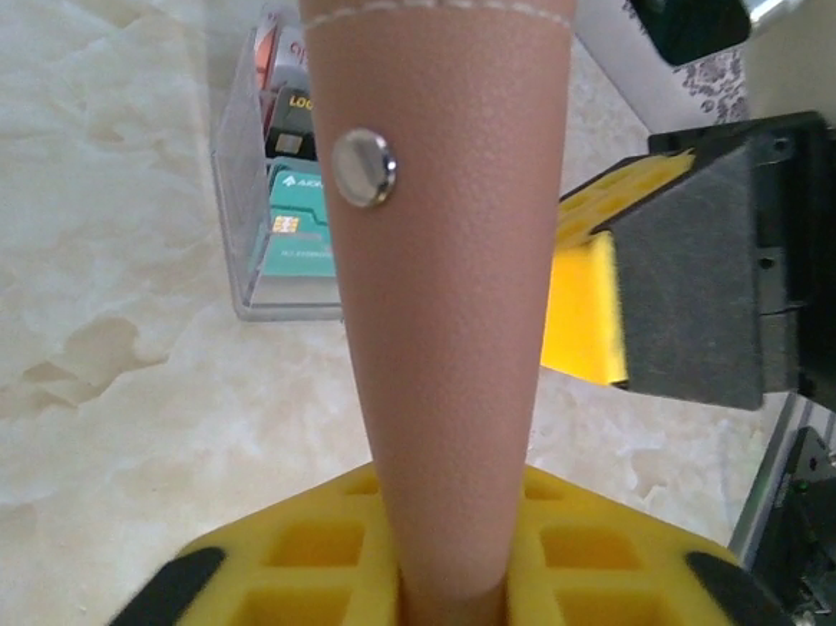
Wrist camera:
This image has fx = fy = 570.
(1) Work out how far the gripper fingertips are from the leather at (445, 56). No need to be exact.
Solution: 7 centimeters in a straight line.
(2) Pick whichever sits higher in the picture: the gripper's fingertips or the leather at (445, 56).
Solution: In the picture, the leather at (445, 56) appears higher than the gripper's fingertips.
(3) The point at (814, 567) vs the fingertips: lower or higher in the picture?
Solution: In the picture, the point at (814, 567) appears lower than the fingertips.
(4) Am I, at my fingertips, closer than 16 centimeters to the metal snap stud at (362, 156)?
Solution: Yes.
